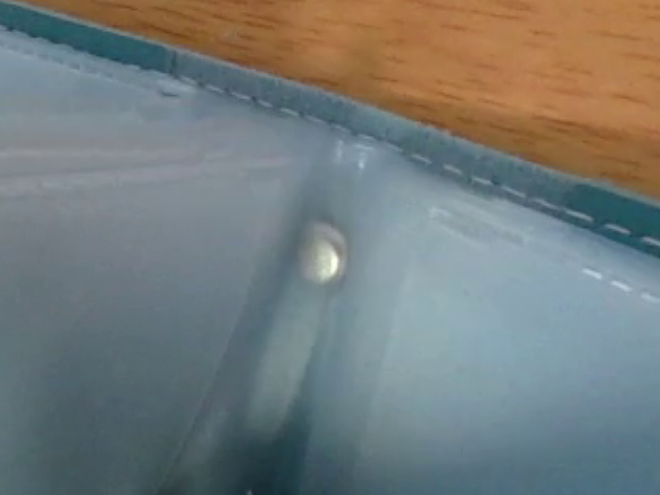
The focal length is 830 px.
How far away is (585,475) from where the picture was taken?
7.4 centimetres

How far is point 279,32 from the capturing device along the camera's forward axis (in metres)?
0.086

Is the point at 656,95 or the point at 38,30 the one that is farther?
the point at 38,30

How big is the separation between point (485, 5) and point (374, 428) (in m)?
0.041

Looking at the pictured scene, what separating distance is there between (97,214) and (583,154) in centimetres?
4.4

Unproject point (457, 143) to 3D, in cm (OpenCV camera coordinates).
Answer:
(1.1, -0.9, 7.8)

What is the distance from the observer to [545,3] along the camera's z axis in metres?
0.075

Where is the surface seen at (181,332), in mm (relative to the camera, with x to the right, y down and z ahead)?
(-15, 9, 82)

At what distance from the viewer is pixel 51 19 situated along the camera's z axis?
94 mm

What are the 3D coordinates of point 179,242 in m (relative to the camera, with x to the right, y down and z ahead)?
(-0.015, -0.001, 0.079)

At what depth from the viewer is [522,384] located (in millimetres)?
75

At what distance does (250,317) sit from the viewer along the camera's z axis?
82 mm

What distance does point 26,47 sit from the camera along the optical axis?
90 mm

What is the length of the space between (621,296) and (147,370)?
45 mm

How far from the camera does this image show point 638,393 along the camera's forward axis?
0.235 feet

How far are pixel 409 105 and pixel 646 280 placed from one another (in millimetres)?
26

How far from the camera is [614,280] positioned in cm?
7.1
